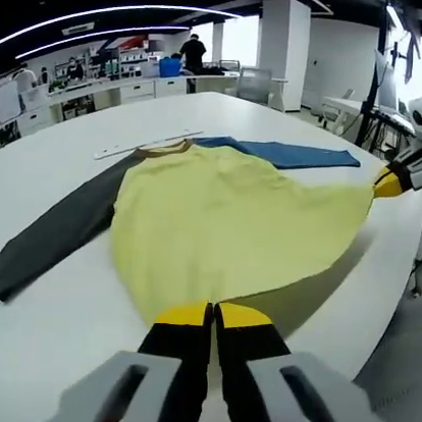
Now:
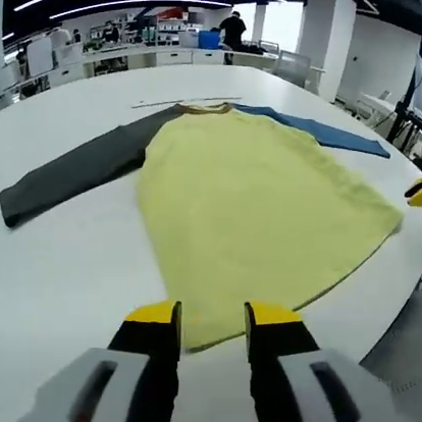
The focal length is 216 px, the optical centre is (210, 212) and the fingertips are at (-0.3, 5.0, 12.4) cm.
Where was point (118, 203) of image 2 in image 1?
[96, 263]
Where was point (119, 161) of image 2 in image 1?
[92, 220]
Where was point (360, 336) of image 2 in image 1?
[349, 356]
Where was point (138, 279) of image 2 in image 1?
[121, 327]
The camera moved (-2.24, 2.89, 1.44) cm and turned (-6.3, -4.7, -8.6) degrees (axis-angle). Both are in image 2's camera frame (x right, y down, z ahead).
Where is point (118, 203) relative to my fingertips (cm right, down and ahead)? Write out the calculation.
Match in image 1: (96, 263)
Lens distortion: too large to triangulate
Estimated depth ≈ 23.0 cm
Right of the camera ≈ -10.4 cm
Down from the camera ≈ -1.0 cm
Offset = (right, down, depth) − fingertips = (-10.4, -1.0, 23.0) − (-0.3, 5.0, 12.4) = (-10.1, -6.0, 10.6) cm
If I closed now, would that point be between the fingertips? no
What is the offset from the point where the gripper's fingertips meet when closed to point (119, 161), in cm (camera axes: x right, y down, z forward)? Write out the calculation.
Match in image 1: (92, 220)
Lens distortion: too large to triangulate
Estimated depth ≈ 27.9 cm
Right of the camera ≈ -12.8 cm
Down from the camera ≈ -7.2 cm
Offset = (right, down, depth) − fingertips = (-12.8, -7.2, 27.9) − (-0.3, 5.0, 12.4) = (-12.5, -12.2, 15.5) cm
If I closed now, would that point be between the fingertips? no
